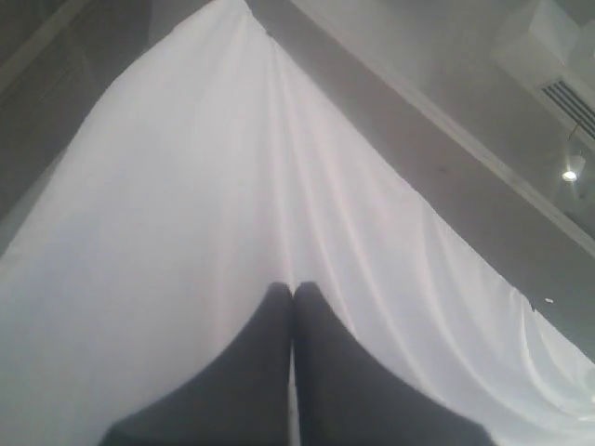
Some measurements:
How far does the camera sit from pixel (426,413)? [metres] 0.059 metres
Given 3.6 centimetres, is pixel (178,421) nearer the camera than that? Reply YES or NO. NO
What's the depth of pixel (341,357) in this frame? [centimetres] 7.8 centimetres
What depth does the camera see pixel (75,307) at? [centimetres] 74.4 centimetres
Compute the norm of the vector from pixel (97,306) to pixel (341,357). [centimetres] 75.8 centimetres
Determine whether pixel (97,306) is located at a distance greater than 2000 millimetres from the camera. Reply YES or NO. NO
